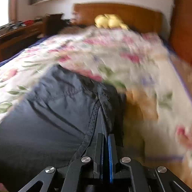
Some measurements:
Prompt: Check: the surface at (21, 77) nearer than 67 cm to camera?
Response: Yep

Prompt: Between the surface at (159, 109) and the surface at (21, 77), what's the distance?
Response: 65.3 cm

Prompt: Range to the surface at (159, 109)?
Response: 35.5 cm

